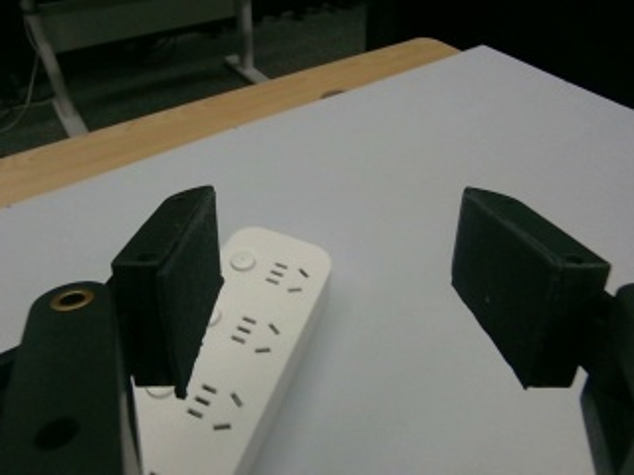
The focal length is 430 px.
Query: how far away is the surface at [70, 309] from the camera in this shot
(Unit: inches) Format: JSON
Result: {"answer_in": 2.7}
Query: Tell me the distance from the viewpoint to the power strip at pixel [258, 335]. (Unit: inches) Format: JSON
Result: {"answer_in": 8.8}
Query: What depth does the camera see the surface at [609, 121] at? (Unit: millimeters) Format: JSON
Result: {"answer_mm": 475}
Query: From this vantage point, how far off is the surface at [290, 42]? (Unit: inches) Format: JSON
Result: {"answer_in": 90.7}
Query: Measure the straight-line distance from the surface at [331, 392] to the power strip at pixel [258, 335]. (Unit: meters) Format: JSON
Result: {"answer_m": 0.055}
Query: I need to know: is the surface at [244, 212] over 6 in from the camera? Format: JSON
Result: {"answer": true}
